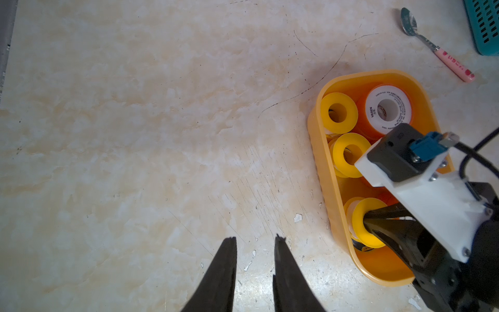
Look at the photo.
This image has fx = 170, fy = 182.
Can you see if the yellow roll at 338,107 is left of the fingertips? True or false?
False.
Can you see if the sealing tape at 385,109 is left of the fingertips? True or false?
False.
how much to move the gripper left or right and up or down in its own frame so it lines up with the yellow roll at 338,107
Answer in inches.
Right by 5.0 in / up by 1.0 in.
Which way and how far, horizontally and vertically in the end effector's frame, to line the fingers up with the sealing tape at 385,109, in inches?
Right by 7.8 in / up by 0.9 in.
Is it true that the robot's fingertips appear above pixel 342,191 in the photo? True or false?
False.
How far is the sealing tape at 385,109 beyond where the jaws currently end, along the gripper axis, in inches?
Approx. 7.5 in.
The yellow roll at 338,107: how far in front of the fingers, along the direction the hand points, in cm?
Approx. 19.1 cm.
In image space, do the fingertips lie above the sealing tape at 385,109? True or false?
False.
